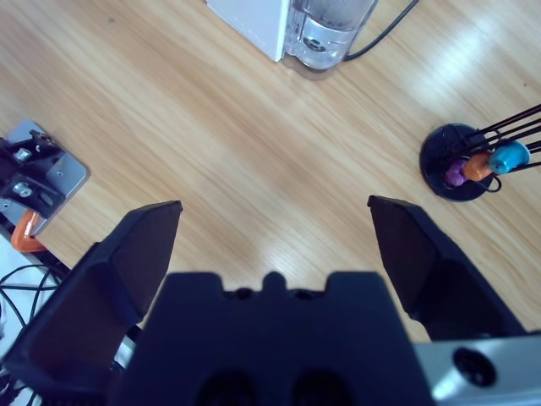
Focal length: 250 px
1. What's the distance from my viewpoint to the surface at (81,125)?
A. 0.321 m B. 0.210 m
A
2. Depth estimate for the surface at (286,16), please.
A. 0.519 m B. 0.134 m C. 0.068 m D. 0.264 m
D
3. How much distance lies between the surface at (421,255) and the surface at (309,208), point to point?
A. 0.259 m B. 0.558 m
A
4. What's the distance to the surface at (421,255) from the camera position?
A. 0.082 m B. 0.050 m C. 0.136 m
A
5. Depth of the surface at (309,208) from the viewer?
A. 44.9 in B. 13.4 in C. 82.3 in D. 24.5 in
B
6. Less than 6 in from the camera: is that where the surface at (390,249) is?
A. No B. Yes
B
